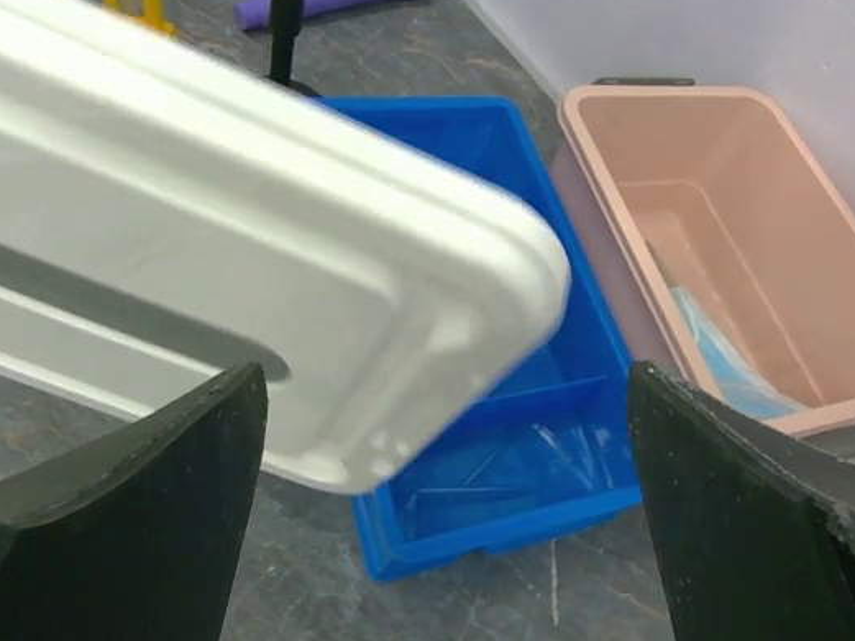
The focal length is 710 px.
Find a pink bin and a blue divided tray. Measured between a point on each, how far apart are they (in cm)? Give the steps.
Pink bin: pixel (811, 210), depth ≈ 57.2 cm
Blue divided tray: pixel (532, 456), depth ≈ 52.1 cm
Gap across the image ≈ 29.8 cm
Depth gap = 57.2 − 52.1 = 5.1 cm
Distance = √(gap across the image² + depth gap²) = √(29.8² + 5.1²) = 30.2 cm
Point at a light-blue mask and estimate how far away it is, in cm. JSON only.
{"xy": [729, 358], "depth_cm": 57.5}
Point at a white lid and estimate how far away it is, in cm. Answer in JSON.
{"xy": [138, 194], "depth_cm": 17.7}
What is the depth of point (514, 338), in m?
0.196
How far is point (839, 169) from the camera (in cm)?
58.2
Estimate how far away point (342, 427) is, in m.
0.260
